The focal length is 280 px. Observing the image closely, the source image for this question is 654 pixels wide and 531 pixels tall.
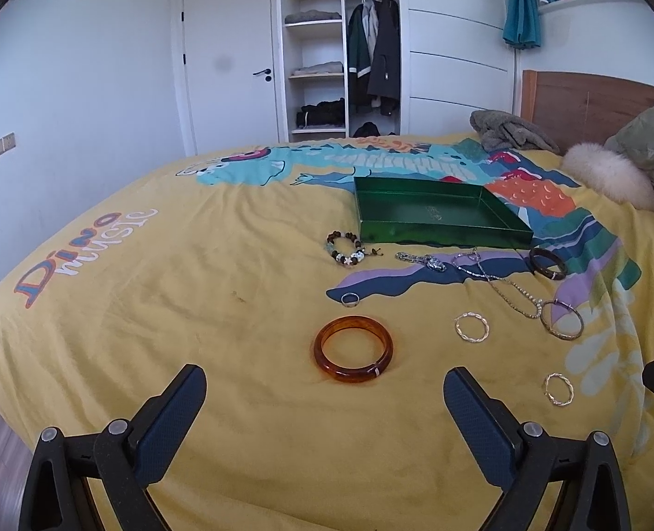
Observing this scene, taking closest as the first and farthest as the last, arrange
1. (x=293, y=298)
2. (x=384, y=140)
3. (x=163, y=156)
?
(x=293, y=298), (x=384, y=140), (x=163, y=156)

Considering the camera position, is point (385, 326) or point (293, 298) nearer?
point (385, 326)

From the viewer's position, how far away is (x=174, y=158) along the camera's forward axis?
7.148ft

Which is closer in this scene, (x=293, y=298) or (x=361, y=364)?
(x=361, y=364)

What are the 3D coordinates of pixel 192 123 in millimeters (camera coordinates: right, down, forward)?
(-1222, -1328, 2168)

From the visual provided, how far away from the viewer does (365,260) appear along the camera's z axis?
38.8 centimetres

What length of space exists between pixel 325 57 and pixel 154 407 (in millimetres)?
2364

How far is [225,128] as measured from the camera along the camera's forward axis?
2.19 meters

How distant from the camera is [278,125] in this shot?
213.6cm

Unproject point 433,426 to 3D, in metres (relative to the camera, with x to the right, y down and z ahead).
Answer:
(0.085, 0.126, 0.187)

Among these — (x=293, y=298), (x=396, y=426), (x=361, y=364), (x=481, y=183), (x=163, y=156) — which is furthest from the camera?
(x=163, y=156)

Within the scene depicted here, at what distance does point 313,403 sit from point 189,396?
0.15 m

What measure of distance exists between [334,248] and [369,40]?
5.517ft

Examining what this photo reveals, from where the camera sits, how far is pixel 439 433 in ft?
0.60

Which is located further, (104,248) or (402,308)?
(104,248)

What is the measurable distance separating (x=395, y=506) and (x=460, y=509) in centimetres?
4.9

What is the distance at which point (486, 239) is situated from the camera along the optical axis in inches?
15.73

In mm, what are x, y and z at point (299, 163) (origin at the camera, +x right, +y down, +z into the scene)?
(-81, -306, 814)

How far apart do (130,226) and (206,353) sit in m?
0.46

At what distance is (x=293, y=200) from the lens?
0.56m

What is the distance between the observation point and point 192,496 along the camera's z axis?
0.447ft

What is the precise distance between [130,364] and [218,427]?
125 millimetres

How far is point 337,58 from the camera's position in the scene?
1.75 metres
